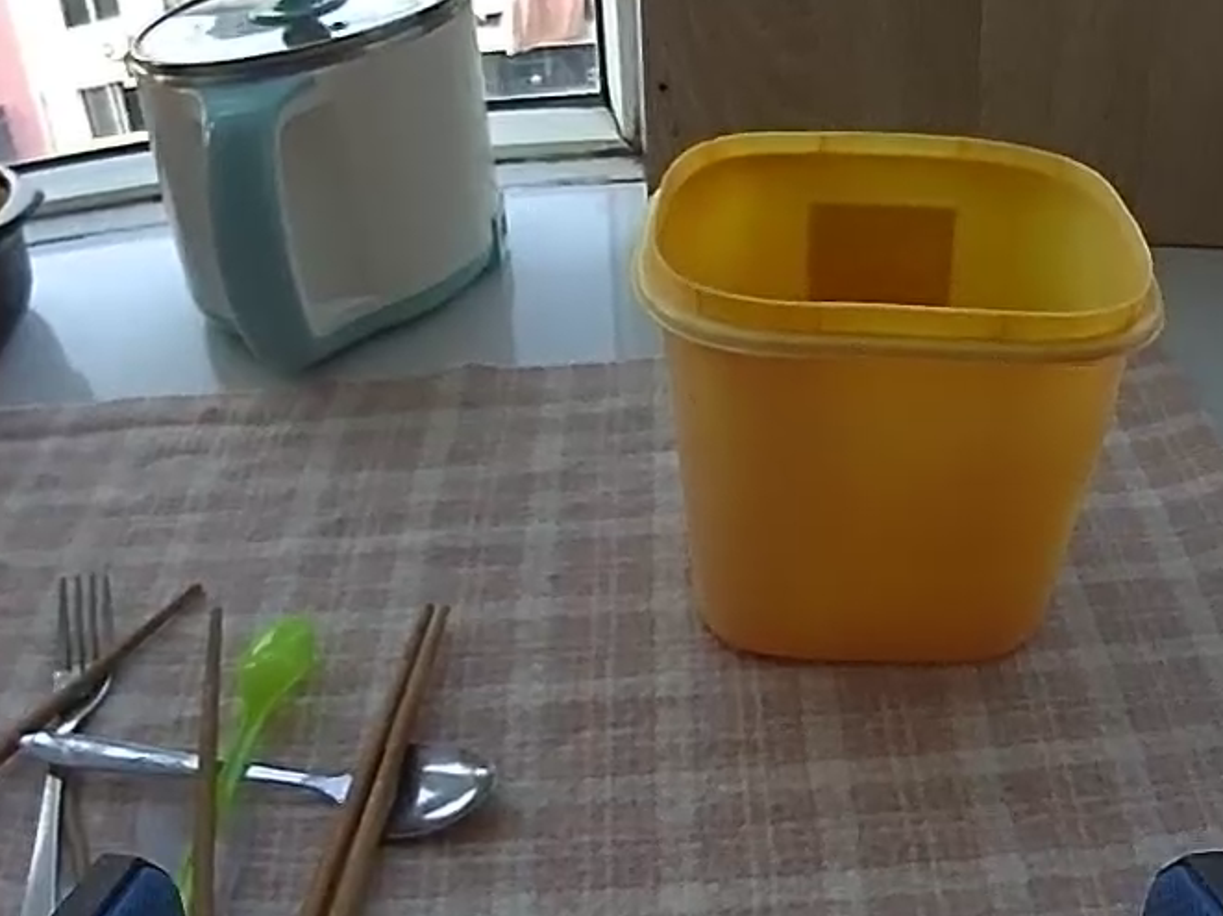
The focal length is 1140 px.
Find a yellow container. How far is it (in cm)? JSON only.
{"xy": [898, 322], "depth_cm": 27.0}
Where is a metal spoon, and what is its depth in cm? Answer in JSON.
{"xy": [446, 791], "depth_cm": 32.9}
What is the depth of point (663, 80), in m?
0.545
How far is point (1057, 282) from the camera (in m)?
0.352
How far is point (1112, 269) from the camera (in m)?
0.315
